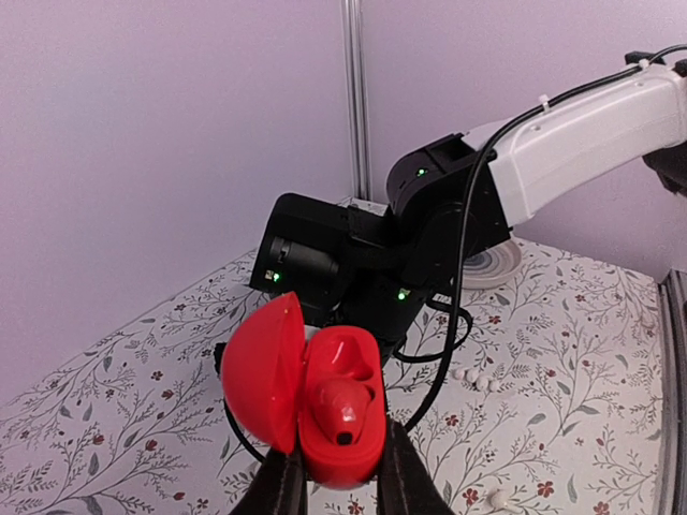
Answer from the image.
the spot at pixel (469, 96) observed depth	64 centimetres
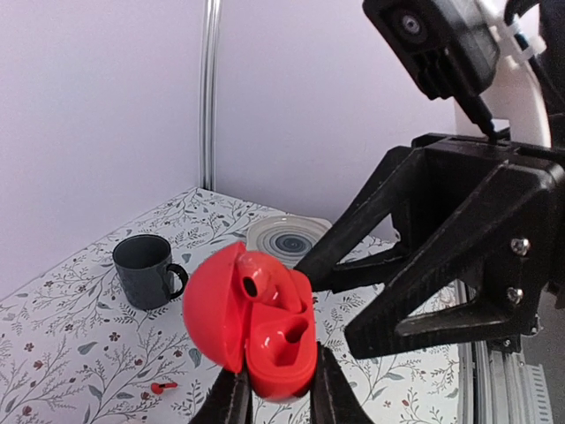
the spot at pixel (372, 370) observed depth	35 centimetres
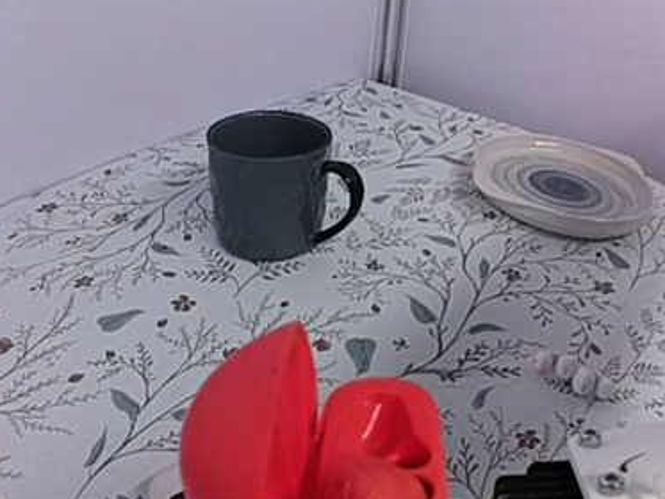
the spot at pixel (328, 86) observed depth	80 centimetres
